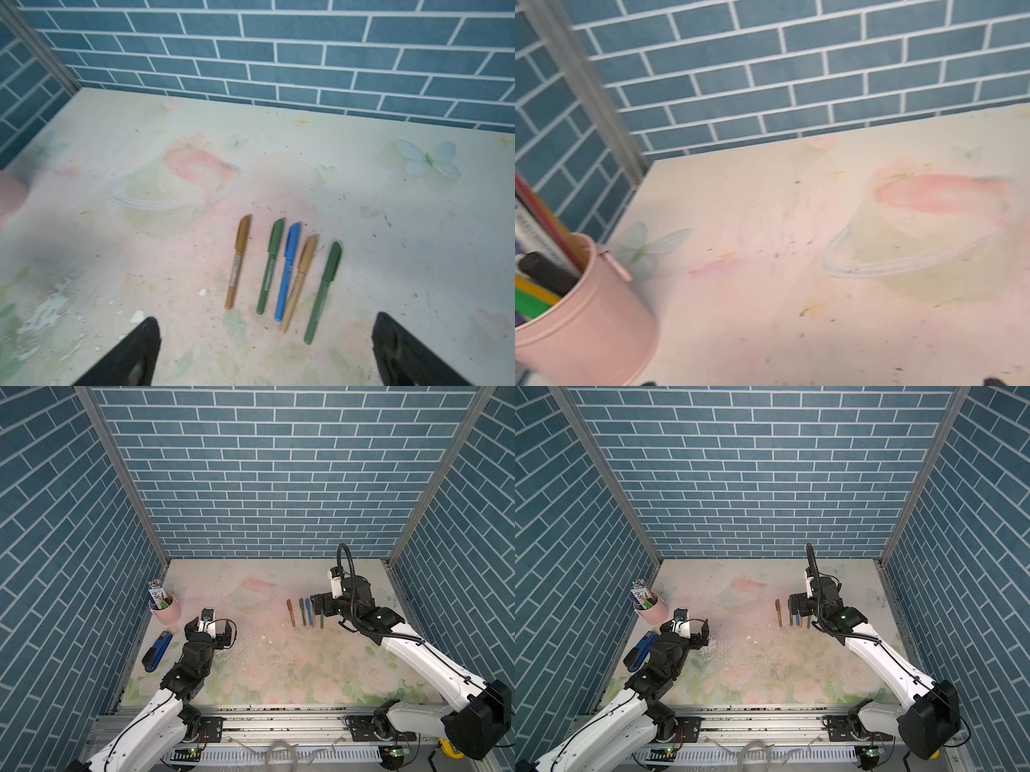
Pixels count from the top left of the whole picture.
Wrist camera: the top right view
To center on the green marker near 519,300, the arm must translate left.
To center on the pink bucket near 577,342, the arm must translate left.
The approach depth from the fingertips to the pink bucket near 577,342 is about 11.9 centimeters.
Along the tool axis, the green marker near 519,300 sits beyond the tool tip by 11.4 centimeters.
